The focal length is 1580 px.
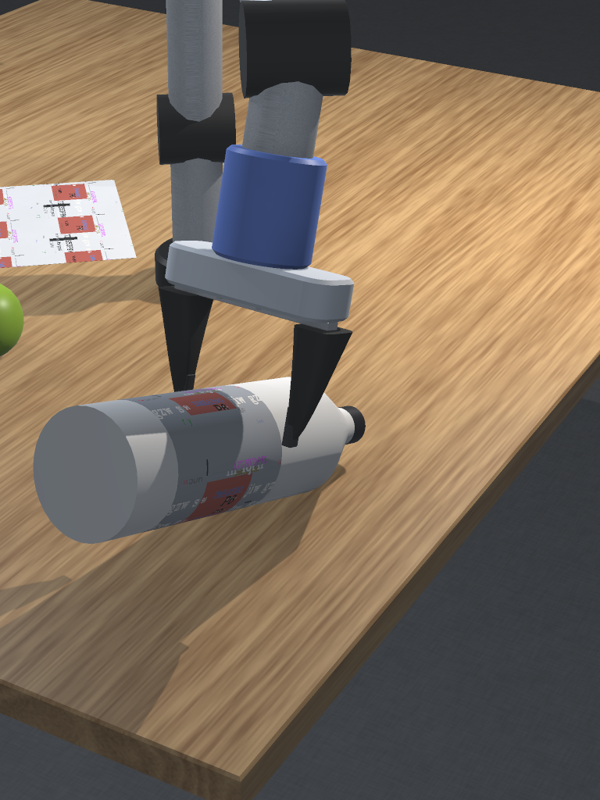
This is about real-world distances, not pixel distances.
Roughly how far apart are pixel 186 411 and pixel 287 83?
227 millimetres

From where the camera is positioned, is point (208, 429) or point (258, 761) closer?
point (258, 761)

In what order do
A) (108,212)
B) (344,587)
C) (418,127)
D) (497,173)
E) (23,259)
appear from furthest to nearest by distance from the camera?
(418,127)
(497,173)
(108,212)
(23,259)
(344,587)

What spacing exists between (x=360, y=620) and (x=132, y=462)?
21.1 cm

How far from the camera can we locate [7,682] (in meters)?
1.02

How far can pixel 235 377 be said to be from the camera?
4.511 ft

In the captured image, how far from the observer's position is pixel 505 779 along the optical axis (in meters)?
2.14

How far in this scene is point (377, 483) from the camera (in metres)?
1.23

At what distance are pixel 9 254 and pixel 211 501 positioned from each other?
622 mm

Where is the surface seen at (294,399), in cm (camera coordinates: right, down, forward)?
(-0.4, 0.0, 108.4)

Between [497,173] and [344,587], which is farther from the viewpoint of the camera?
[497,173]

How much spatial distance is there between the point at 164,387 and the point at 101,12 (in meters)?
1.13

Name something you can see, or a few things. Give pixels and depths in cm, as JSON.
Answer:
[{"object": "bottle", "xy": [181, 457], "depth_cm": 101.2}]

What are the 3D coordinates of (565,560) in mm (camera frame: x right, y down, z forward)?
(431, 261, 2577)

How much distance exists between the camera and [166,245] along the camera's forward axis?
152.8 cm

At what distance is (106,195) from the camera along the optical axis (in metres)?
1.72

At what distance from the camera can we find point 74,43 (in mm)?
2195

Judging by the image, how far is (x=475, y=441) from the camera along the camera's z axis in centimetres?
128.7
